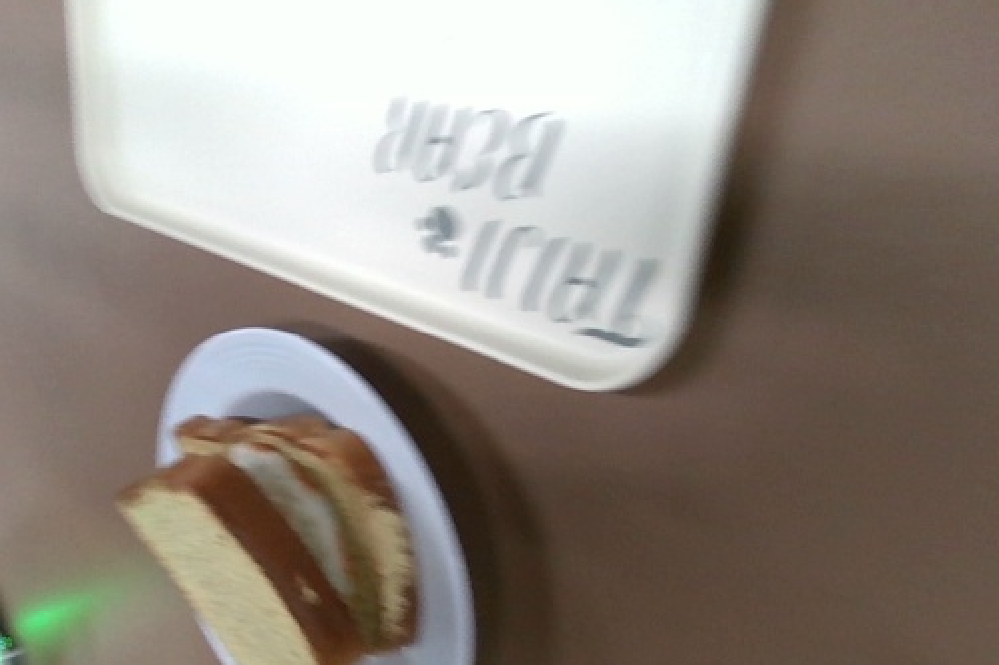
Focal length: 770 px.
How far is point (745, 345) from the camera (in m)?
0.238
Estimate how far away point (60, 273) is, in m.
0.529
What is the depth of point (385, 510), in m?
0.305
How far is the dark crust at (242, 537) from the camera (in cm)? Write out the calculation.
Actual span ≈ 10.2 cm
Opposite edges: (162, 470), (358, 633)
Span in the image = √((358 - 162)² + (633 - 470)²) = 255 px
Depth = focal length · actual span / span in the image = 770 · 10.2 / 255 = 30.8 cm
